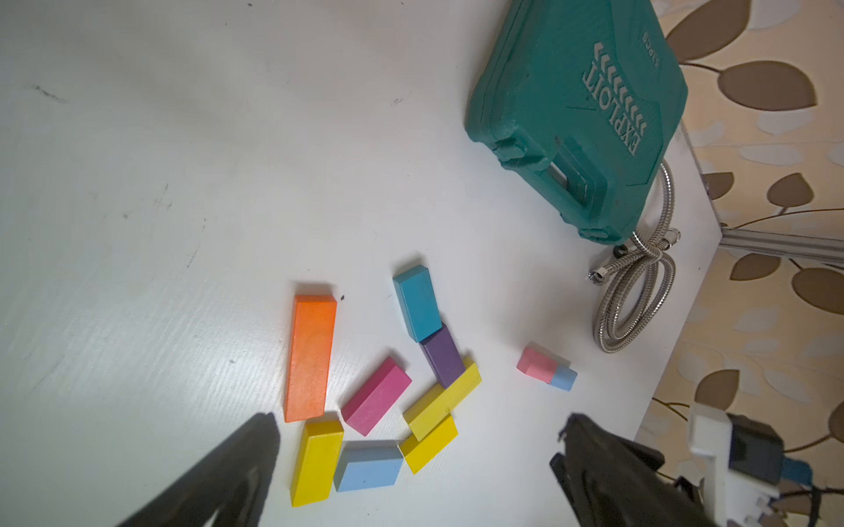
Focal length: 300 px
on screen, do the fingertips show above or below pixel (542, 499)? above
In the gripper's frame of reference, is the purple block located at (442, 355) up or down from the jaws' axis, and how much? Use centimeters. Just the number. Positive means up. -11.7
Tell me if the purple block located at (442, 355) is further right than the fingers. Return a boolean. true
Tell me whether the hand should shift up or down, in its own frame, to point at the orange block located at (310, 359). down
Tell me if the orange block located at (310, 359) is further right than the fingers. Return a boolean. false
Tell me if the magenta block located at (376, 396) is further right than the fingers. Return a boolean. false
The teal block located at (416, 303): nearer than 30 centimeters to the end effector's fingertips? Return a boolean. true
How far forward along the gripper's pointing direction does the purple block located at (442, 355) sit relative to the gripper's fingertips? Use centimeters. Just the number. 15.6
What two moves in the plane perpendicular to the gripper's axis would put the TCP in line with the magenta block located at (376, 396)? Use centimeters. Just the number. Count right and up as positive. (-4.0, -12.5)
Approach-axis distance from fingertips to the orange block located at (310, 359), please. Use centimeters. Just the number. 10.2
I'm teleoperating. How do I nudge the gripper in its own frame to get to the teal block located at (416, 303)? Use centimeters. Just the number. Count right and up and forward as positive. (-0.5, -5.7, 15.2)
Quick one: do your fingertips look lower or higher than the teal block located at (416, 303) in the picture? lower
